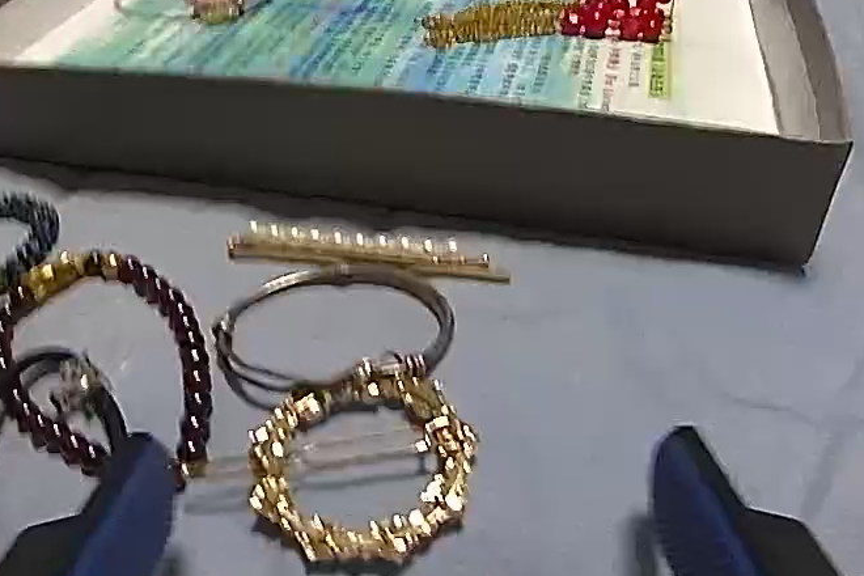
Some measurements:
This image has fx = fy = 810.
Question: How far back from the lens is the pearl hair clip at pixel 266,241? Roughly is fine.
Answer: 19 cm

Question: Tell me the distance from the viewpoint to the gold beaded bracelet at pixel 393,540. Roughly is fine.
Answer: 13 cm

